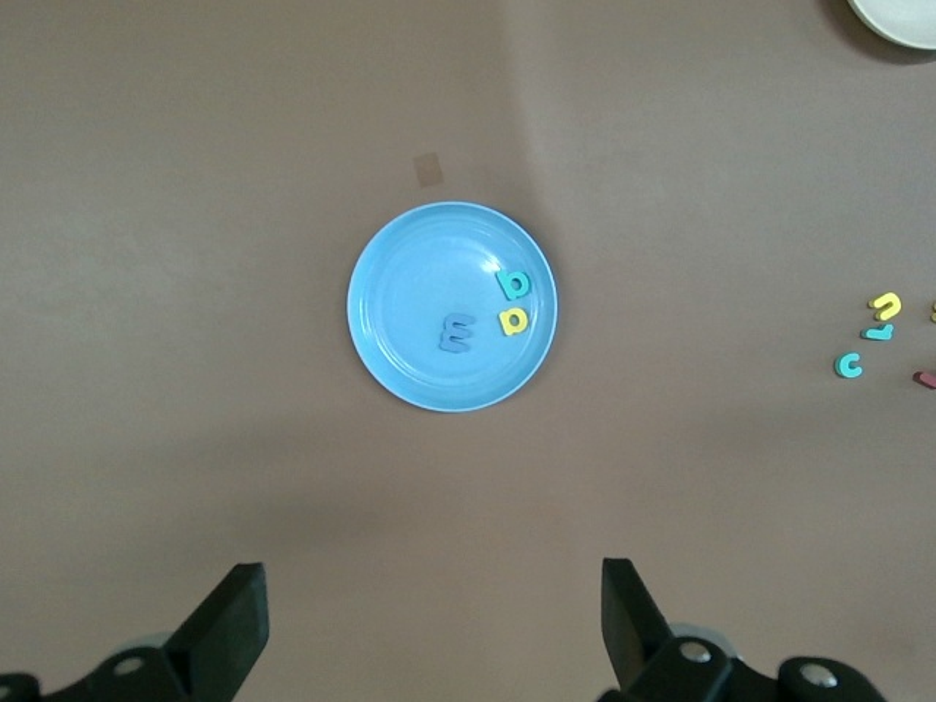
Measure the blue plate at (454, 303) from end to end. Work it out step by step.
True size ≈ 19.7 cm
Edge pixels: (378, 232), (526, 380)
Size in pixels = sqrt((526 - 378)^2 + (380 - 232)^2) = 209 px
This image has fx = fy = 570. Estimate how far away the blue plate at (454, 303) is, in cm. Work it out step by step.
Depth = focal length * true size / size in pixels = 570 * 19.7 / 209 = 53.7 cm
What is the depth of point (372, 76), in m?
0.531
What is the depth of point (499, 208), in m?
0.548
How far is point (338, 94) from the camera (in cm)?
53.2
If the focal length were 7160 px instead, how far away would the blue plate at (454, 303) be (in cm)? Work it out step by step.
Depth = focal length * true size / size in pixels = 7160 * 19.7 / 209 = 674.9 cm
